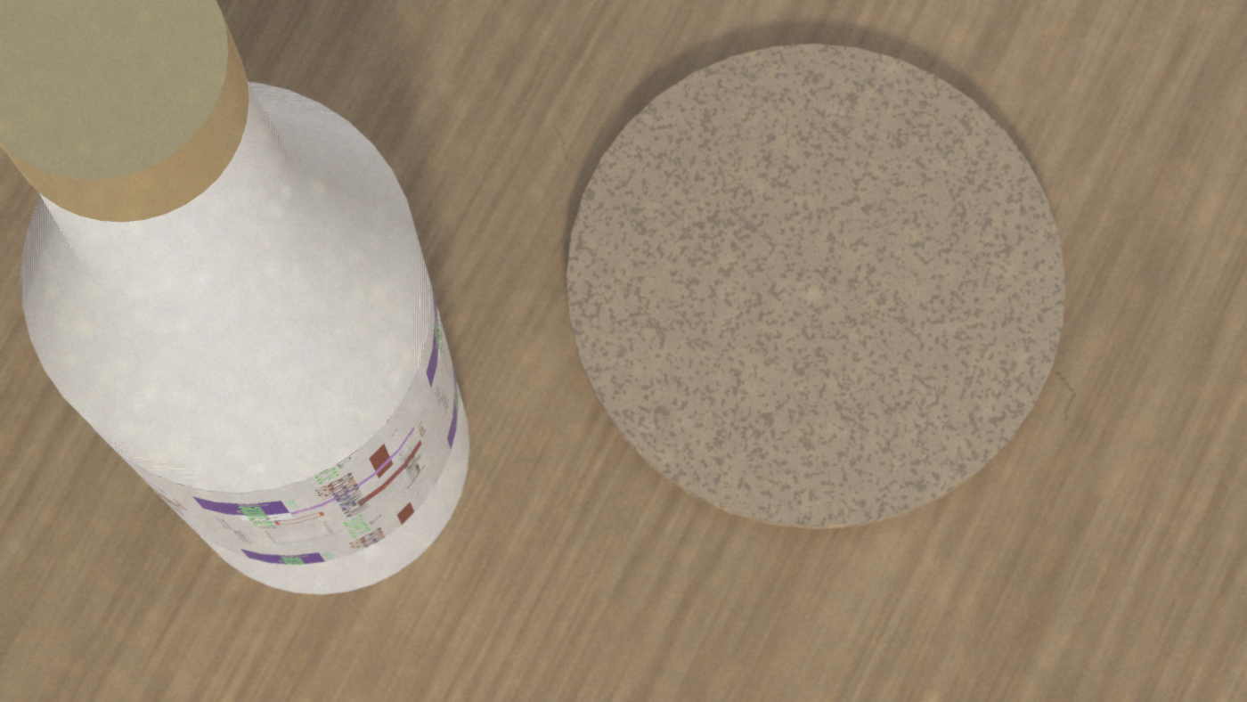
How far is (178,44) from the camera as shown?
29.0cm

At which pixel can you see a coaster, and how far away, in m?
(815, 286), 0.518 m

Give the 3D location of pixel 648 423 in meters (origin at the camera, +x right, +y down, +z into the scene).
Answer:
(0.005, 0.015, 0.512)

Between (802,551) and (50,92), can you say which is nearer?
(50,92)

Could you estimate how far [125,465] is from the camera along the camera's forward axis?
513mm

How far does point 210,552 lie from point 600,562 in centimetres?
7.9

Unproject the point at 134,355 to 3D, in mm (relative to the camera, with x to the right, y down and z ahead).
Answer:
(-68, 1, 351)

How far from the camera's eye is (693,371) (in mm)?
514

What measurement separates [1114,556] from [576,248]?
12.6 cm

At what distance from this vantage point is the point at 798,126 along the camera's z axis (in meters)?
0.53

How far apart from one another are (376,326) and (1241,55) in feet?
0.80

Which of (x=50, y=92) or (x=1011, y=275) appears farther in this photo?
(x=1011, y=275)

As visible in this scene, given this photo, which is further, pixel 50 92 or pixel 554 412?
pixel 554 412

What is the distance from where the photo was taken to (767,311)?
51.7 cm

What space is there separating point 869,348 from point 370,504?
0.412ft

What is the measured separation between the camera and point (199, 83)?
0.948 ft

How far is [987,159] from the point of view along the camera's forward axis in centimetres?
52.5

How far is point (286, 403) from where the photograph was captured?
0.36 meters
